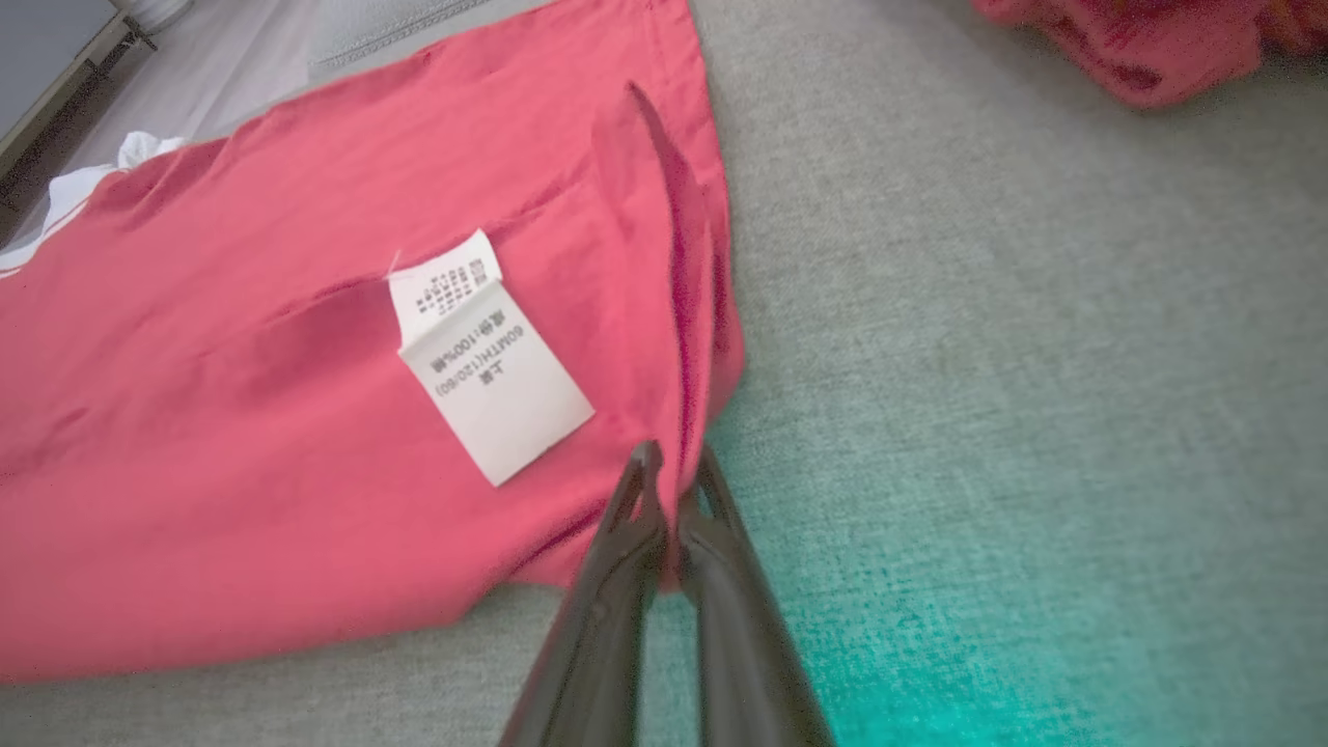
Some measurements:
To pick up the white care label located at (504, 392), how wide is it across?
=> About 1.0 inches
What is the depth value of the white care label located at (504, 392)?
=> About 4.0 inches
